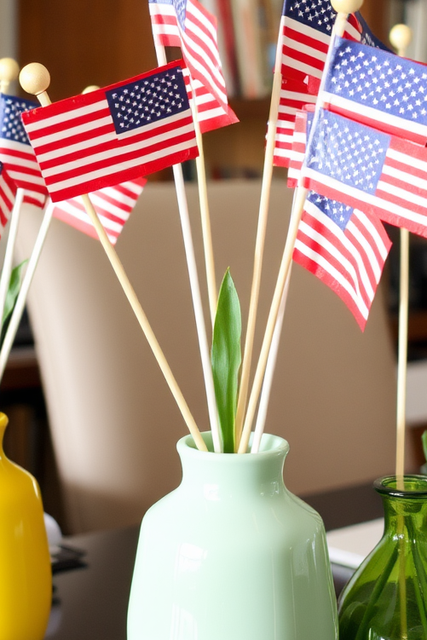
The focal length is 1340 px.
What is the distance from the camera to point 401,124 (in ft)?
2.02

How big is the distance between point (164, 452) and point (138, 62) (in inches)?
46.0

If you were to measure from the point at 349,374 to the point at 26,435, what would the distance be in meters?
0.89

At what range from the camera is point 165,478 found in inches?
57.0

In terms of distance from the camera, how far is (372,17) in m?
2.84

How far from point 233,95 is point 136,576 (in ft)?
7.02

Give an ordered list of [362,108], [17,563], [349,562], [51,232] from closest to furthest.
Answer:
[362,108]
[17,563]
[349,562]
[51,232]

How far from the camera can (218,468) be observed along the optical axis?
0.66m

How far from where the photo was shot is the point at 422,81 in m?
0.60

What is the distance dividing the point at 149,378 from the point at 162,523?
2.59 ft

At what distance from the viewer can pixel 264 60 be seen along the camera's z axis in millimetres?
2795

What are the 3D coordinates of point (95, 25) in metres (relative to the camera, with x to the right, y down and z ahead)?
(-0.22, -0.56, 2.54)

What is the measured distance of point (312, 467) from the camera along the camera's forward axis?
157 centimetres

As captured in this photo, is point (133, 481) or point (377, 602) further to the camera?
point (133, 481)

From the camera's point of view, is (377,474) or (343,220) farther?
(377,474)

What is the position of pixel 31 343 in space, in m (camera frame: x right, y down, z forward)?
(-0.30, 0.04, 2.24)

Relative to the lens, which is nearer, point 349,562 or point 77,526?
point 349,562

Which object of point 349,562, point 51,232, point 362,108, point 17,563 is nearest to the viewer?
point 362,108

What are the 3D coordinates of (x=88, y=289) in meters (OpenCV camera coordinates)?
(-0.13, -0.03, 1.43)

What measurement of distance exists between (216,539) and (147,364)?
82 cm

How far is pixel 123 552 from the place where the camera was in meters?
1.08

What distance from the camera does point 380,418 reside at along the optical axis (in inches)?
64.9

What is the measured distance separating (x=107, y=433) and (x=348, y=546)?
44 cm
